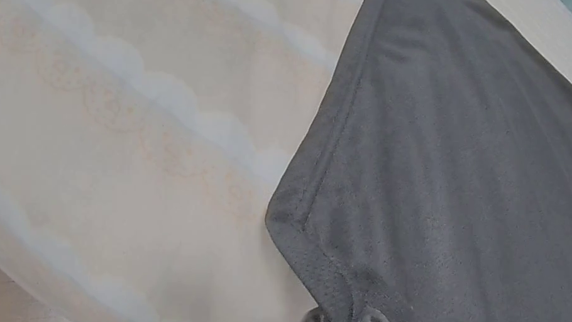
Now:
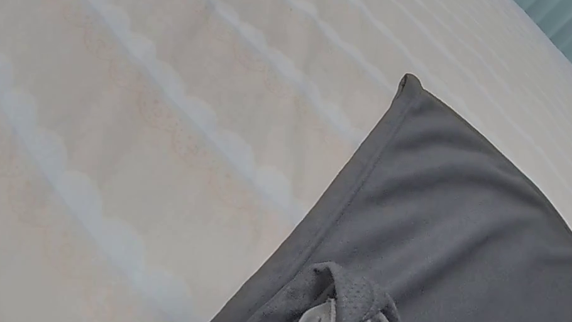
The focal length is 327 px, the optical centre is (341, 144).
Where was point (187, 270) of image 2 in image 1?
[186, 74]
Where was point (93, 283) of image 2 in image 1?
[89, 91]
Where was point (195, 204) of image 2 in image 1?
[186, 22]
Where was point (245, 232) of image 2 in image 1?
[239, 45]
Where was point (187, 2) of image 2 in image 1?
out of view
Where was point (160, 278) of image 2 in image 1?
[159, 82]
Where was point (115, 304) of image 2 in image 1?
[113, 108]
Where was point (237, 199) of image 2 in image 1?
[226, 19]
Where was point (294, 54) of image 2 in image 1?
out of view
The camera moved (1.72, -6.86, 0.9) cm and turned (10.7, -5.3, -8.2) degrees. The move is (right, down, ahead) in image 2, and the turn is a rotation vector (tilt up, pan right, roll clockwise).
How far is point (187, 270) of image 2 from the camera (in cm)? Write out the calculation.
Same point in image 1: (186, 74)
Lens distortion: too large to triangulate
Depth ≈ 13.1 cm
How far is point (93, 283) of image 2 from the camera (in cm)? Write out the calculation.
Same point in image 1: (89, 91)
Lens distortion: too large to triangulate
Depth ≈ 10.7 cm
